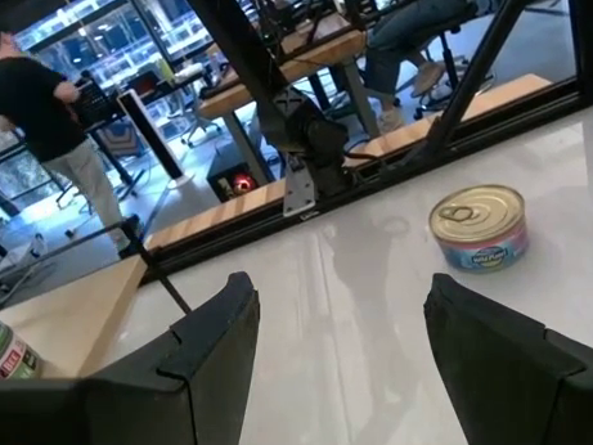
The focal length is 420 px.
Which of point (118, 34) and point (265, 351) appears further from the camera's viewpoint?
point (118, 34)

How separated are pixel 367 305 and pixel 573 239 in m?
0.196

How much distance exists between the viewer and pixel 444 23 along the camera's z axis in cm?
223.0

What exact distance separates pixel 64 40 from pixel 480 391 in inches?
180.69

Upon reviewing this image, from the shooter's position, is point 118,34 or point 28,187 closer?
point 118,34

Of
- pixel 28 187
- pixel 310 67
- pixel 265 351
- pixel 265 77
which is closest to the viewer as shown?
pixel 265 351

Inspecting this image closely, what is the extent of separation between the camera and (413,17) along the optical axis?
216.9 centimetres

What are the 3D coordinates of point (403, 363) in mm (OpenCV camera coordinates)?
(89, 117, 342)

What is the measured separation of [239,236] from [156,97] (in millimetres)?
3589

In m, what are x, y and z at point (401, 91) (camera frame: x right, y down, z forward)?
(0.695, -0.859, 2.732)

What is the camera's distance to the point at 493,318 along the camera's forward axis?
0.255 ft

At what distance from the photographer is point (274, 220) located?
622 mm

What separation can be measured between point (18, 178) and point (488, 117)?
4694mm

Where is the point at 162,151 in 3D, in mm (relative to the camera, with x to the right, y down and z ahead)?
(-1205, -643, 3775)

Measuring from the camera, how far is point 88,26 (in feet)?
12.310

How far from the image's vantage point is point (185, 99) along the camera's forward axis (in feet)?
13.406

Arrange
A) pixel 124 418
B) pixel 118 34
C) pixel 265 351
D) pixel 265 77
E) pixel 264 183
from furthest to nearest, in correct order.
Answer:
pixel 118 34 > pixel 264 183 > pixel 265 77 > pixel 265 351 > pixel 124 418

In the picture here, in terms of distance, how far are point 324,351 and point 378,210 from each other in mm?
227

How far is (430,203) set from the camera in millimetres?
510

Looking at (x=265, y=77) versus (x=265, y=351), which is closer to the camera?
(x=265, y=351)

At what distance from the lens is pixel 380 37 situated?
2.257 m

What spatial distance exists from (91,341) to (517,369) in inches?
11.60

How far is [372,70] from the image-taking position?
235.6cm
